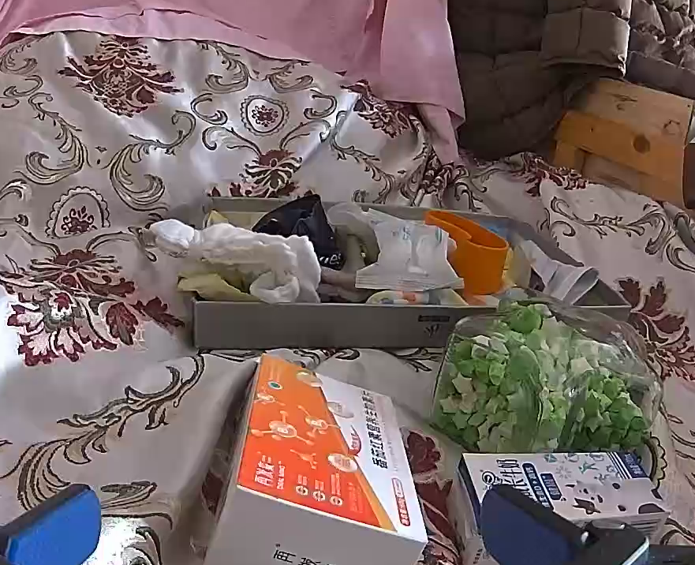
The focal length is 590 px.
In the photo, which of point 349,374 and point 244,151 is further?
point 244,151

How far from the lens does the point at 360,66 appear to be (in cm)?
97.4

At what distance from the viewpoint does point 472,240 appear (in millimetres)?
489

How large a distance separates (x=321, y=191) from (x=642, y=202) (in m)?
0.380

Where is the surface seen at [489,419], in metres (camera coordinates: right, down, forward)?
(0.082, 0.076, 0.324)

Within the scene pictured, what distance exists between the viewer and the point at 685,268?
498 mm

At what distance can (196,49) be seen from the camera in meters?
0.757

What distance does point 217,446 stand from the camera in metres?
0.249

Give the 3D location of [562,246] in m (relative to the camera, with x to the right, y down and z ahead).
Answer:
(0.225, -0.041, 0.588)

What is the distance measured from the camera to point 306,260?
0.373m

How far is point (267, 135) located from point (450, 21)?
1.366 feet

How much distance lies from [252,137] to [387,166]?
0.173m

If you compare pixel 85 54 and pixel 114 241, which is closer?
pixel 114 241

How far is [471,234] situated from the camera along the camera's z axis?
1.608ft

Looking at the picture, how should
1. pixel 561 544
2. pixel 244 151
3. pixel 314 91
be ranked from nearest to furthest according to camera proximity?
pixel 561 544, pixel 244 151, pixel 314 91

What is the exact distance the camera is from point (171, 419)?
279mm

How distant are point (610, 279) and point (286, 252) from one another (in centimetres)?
36.8

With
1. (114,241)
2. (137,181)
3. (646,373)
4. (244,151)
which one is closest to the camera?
(646,373)

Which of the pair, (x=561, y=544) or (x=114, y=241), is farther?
(x=114, y=241)

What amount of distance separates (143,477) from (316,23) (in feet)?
3.307

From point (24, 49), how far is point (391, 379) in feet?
2.233

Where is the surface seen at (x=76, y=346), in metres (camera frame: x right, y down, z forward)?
(-0.161, 0.036, 0.324)

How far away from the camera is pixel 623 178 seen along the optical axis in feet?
2.473
